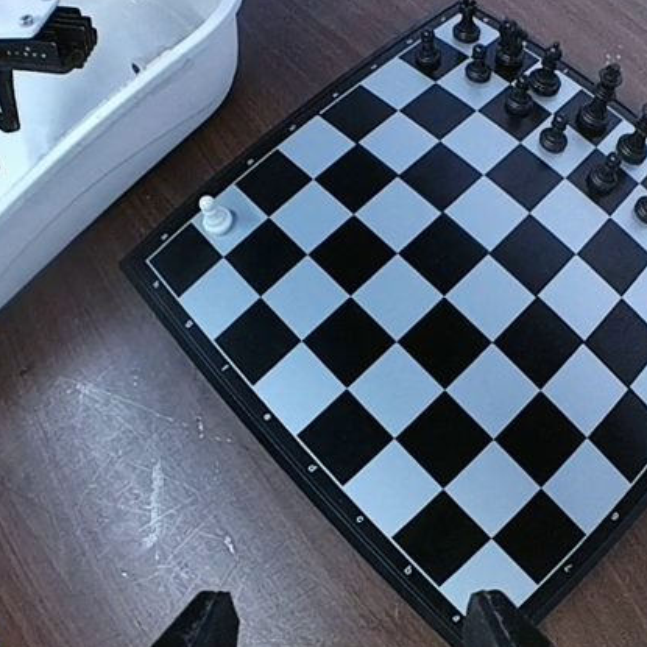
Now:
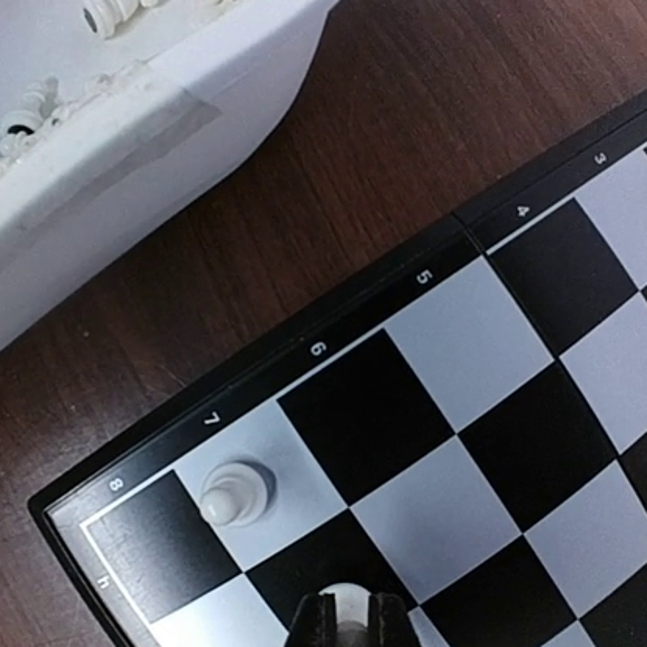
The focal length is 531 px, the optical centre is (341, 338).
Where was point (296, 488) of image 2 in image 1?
[245, 216]
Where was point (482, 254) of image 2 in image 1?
[317, 114]
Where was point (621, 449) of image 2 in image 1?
[399, 172]
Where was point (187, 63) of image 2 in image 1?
[182, 48]
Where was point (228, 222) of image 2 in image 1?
[212, 138]
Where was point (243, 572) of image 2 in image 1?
[223, 257]
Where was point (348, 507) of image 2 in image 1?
[268, 217]
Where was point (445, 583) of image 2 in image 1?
[318, 242]
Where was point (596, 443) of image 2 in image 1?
[384, 171]
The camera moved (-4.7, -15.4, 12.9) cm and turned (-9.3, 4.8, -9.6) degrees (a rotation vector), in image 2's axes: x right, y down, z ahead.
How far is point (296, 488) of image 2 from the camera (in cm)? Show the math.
In image 1: (245, 216)
Lens distortion: small
Without the rotation = (245, 216) rotated by (9.3, -4.8, 9.6) degrees = (223, 98)
Parallax in y = 98 - 488 = -390 px
Pixels from centre = 98 - 338 = -240 px
Depth = (focal length × move down - pixels from centre × move ahead) / parallax = (531 × (-15.4) - (-240) × 12.9) / (-390) = (-8177.4 - (-3096)) / (-390) = -5081.4 / (-390) = 13.0 cm
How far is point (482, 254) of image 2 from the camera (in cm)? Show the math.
In image 1: (317, 114)
Lens distortion: too large to triangulate
Estimated depth ≈ 13.1 cm
